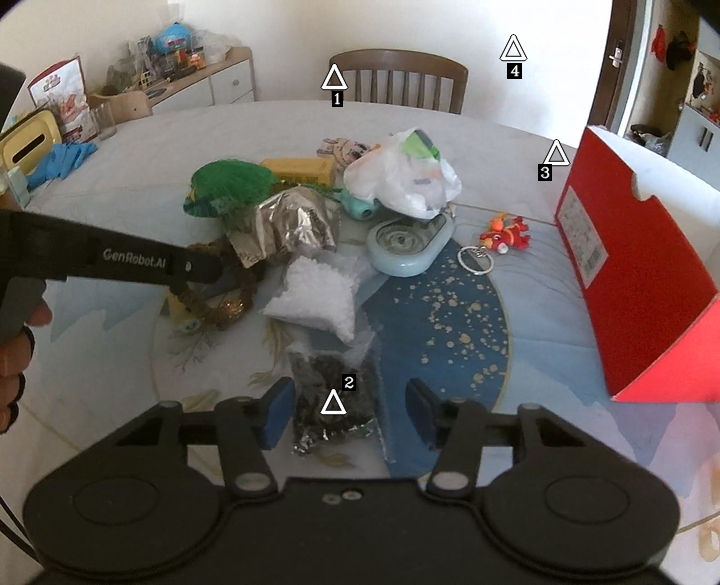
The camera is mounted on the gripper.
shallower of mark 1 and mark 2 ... mark 2
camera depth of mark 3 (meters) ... 0.414
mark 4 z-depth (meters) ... 0.779
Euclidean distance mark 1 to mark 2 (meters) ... 1.096
